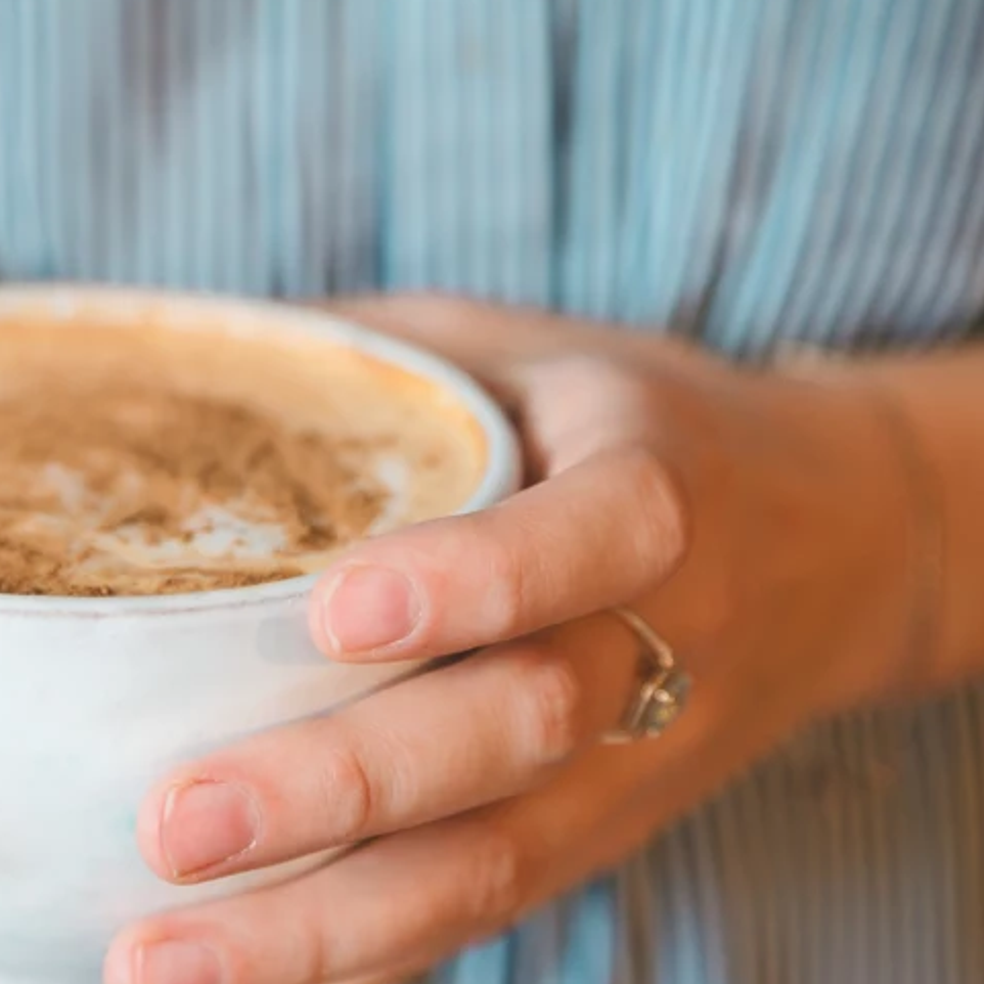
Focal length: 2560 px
Query: How far into the scene is the gold ring, counting from the camera? Roughly is fine.
Result: ~331 millimeters.
Query: Give the depth of the point at (248, 209) relative to the camera. Roughly is fine.
Result: ~422 millimeters.
Query: Measure how far the gold ring near (651, 684) and the point at (136, 46) are from each other. Roughly is fine.
Result: ~148 millimeters.
Query: Is the point at (745, 158) less than 320 millimeters away from where the picture was taken?
Result: No.
Query: How much distance separates the camera from the point at (426, 29)? Roughly is fine.
Result: ~401 millimeters.
Query: How far is the point at (745, 158) away from the point at (248, 209)? Roughly is fine.
Result: ~81 millimeters.
Query: Quick one: depth of the point at (136, 46)? Roughly is fine.
Result: ~415 millimeters.
